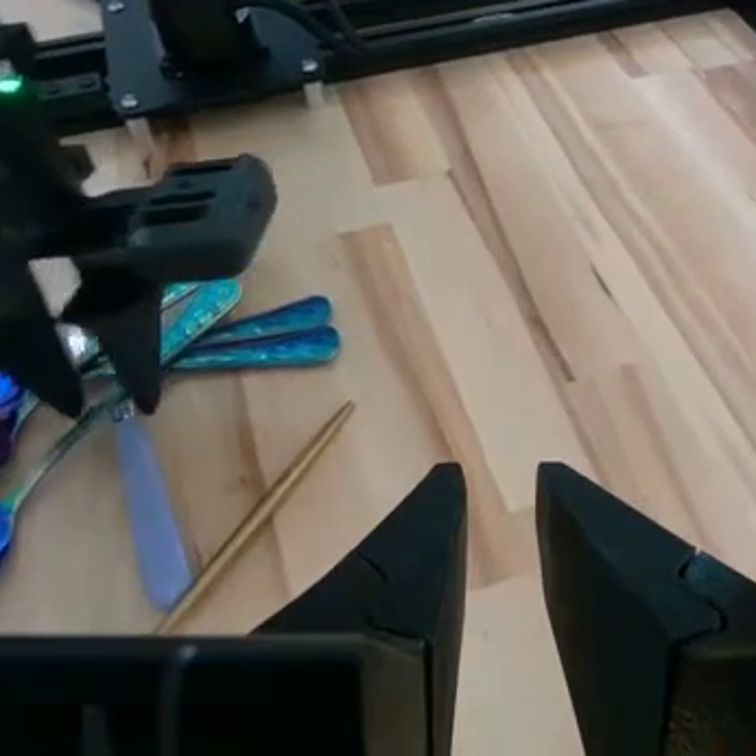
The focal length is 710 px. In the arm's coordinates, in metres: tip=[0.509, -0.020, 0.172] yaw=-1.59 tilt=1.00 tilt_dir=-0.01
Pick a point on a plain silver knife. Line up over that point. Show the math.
Plain silver knife: at (151, 505)
Spot straight below the gripper: (481, 714)
Offset right in the image ≈ -0.133 m
Offset up in the image ≈ 0.076 m
Image right, in the arm's axes = (cos(yaw), sin(yaw)) = (cos(-1.59), sin(-1.59)) = (-0.019, -1.000)
Image up, in the arm's axes = (-sin(yaw), cos(yaw)) = (1.000, -0.019)
Move = offset right × image right + offset up × image up = -0.133 × (-0.019, -1.000) + 0.076 × (1.000, -0.019) = (0.079, 0.132) m
Goal = tip + move = (0.509, -0.020) + (0.079, 0.132) = (0.588, 0.112) m
Length of the move = √(0.079² + 0.132²) = 0.154 m
Lined up already (within 0.02 m)? 0.154 ≥ 0.02, so no
